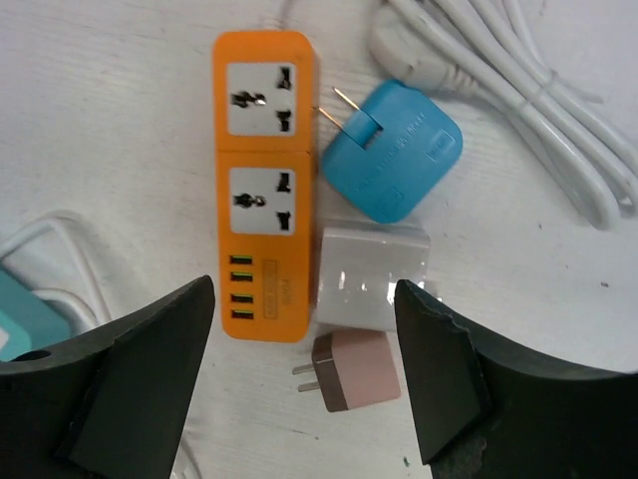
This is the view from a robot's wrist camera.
> Numbering the items starting from the image's right edge, which gets number 1, the white charger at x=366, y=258 or the teal power strip at x=32, y=326? Answer in JSON.
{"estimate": "the white charger"}
> A sideways reach starts at the white charger and ends at the orange power strip at x=264, y=69. Which image direction is that, left or right? Answer in JSON.
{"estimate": "left"}
> In image pixel coordinates, with x growing rightward, does the orange power strip at x=264, y=69 have a smaller x value than the teal power strip at x=32, y=326? Answer in JSON.
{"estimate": "no"}
